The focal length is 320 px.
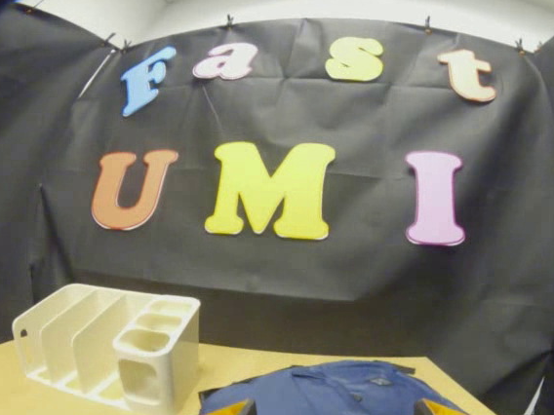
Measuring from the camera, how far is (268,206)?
923 millimetres

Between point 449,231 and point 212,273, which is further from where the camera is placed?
point 212,273

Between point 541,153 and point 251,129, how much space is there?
0.96m

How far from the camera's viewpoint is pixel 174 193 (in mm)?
977

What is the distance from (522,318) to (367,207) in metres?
0.62

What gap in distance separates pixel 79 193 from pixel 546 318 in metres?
1.67

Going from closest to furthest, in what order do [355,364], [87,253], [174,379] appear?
[174,379], [355,364], [87,253]

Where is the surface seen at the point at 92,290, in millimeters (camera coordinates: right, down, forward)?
(-459, 192, 635)

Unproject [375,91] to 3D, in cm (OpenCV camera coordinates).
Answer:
(30.4, -46.7, 96.5)

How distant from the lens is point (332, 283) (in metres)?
0.83

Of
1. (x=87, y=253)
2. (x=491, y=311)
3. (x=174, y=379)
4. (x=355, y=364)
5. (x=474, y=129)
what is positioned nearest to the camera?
(x=174, y=379)

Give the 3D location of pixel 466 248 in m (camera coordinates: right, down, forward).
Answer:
(0.549, 0.119, 0.782)

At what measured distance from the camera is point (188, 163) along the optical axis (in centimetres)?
99.7

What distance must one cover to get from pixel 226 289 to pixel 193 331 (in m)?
0.29

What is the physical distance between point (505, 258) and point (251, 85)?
105.7 cm

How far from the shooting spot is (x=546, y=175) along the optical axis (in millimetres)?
722

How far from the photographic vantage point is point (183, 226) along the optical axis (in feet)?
3.10

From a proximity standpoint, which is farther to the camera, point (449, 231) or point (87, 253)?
point (87, 253)

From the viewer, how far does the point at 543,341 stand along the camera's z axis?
603 millimetres

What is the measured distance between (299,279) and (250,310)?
17.6cm

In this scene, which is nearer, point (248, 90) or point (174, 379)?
point (174, 379)

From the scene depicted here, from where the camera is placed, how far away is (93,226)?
968mm

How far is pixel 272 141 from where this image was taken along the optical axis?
972mm
